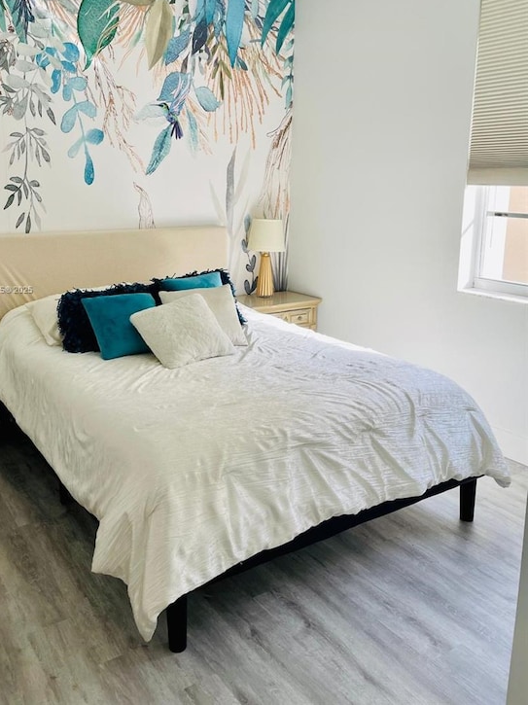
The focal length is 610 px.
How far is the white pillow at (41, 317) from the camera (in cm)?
331.0
